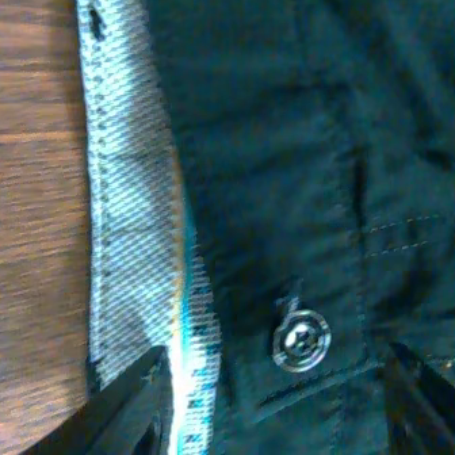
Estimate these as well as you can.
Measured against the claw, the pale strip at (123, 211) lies left.
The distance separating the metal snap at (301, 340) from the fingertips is 0.6 in.
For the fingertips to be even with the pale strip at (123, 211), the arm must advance 0.5 in.
